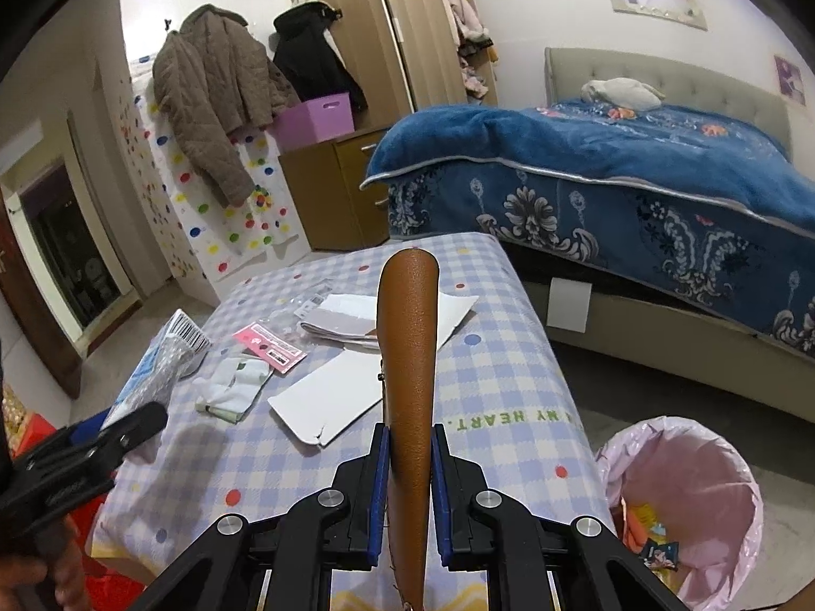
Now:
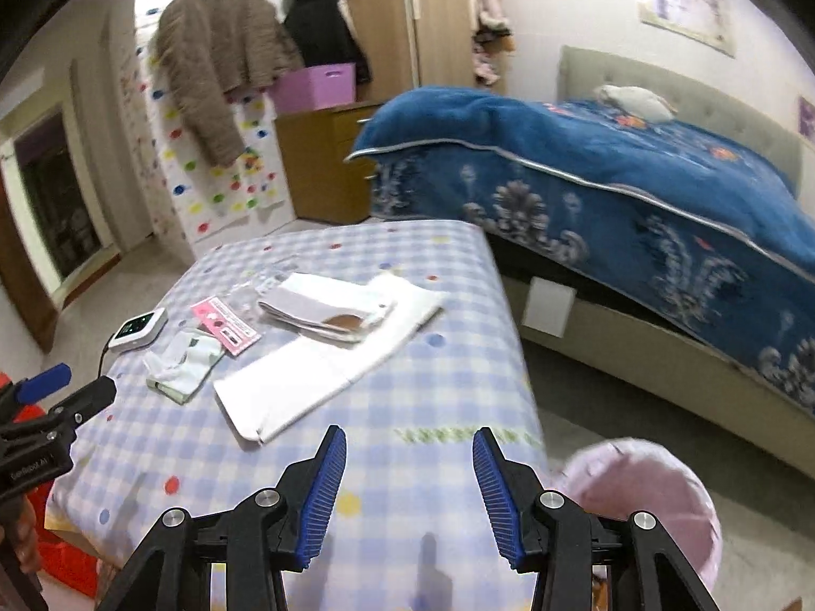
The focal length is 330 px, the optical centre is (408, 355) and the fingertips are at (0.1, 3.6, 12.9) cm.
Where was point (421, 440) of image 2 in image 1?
[473, 426]
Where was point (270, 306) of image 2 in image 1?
[313, 326]
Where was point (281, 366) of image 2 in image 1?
[331, 378]
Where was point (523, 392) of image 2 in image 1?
[558, 379]
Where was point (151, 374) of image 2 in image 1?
[202, 399]
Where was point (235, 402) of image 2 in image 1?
[291, 414]
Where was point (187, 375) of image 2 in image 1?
[239, 396]
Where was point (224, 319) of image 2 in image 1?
[268, 342]
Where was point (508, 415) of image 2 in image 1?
[548, 397]
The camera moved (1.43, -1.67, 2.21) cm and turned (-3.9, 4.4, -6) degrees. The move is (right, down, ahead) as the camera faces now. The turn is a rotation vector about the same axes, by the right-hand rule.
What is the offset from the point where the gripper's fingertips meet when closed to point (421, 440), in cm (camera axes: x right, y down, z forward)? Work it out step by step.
Same point in image 1: (473, 426)
Lens distortion: small
With the camera's turn undone = (473, 426) rotated by (3.9, -4.4, 6) degrees = (440, 407)
Disparity in y = 407 − 440 = -33 px
Pixels from centre = 407 − 355 = 52 px
Depth = (focal length × move down − pixels from centre × move ahead) ÷ disparity = (330 × (-1.67) − 52 × 2.21) ÷ (-33) = (-551.1 − 114.92) ÷ (-33) = -666.02 ÷ (-33) = 20.2 cm
Right of the camera = (x − centre x) × depth ÷ focal length = (421 − 408) × 20.2 ÷ 330 = 0.8 cm
Down from the camera = (y − centre y) × depth ÷ focal length = (440 − 355) × 20.2 ÷ 330 = 5.2 cm
From the fingertips = (right, down, depth) − fingertips = (0.8, 5.2, 20.2) − (0.1, 3.6, 12.9) = (0.7, 1.6, 7.3) cm
Between the fingers? no
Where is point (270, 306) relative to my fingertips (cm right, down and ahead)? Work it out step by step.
Same point in image 1: (313, 326)
Lens distortion: too large to triangulate
Depth ≈ 29.6 cm
Right of the camera ≈ -13.3 cm
Down from the camera ≈ -4.7 cm
From the fingertips = (right, down, depth) − fingertips = (-13.3, -4.7, 29.6) − (0.1, 3.6, 12.9) = (-13.4, -8.3, 16.7) cm
Between the fingers? no
